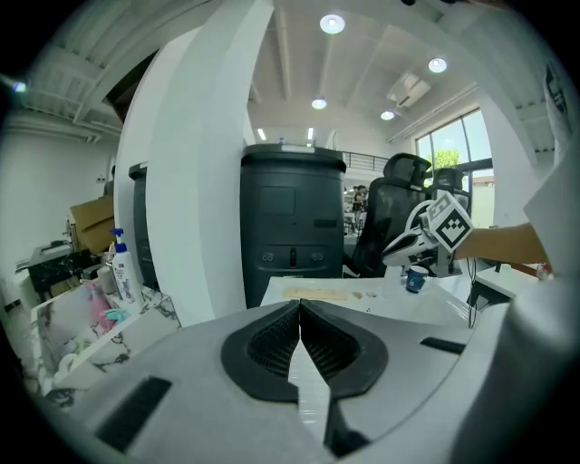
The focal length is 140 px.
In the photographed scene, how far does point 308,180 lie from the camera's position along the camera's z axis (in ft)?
1.861

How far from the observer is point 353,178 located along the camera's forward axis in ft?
18.022

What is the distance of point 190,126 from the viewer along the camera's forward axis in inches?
9.33

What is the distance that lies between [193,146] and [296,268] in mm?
584

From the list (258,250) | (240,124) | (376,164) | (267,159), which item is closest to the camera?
(240,124)

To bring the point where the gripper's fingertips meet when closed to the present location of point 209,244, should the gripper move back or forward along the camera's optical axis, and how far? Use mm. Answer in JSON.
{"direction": "forward", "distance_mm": 216}

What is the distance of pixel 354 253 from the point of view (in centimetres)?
87.9

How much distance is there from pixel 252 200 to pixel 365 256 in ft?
2.516

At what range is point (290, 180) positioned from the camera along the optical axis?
0.559 m

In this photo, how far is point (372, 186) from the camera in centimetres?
64.1

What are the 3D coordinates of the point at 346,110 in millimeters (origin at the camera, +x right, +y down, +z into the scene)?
(2223, -5106, 4370)

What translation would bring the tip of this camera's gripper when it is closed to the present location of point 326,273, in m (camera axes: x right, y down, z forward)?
(0.156, 0.149, 0.539)

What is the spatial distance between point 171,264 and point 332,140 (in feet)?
21.176

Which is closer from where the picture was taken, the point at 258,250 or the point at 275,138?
the point at 258,250

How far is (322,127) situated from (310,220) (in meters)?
6.083

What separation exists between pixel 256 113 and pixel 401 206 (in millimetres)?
6408

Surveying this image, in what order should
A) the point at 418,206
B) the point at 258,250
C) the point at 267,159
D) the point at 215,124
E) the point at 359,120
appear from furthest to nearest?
the point at 359,120 → the point at 258,250 → the point at 267,159 → the point at 418,206 → the point at 215,124

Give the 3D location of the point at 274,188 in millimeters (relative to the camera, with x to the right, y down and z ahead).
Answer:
(-81, -187, 559)

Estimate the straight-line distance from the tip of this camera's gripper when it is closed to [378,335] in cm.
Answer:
6.7

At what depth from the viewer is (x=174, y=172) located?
258 millimetres

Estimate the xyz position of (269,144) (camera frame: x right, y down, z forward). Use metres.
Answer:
(-0.091, -0.339, 0.472)

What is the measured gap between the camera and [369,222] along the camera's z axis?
753mm

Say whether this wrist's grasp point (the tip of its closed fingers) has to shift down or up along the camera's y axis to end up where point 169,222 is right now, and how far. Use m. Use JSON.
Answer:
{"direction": "up", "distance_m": 0.078}

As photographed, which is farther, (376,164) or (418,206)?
(376,164)

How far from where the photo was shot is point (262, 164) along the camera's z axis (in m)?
0.540

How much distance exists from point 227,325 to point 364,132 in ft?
23.497

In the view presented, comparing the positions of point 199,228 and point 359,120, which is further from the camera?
point 359,120
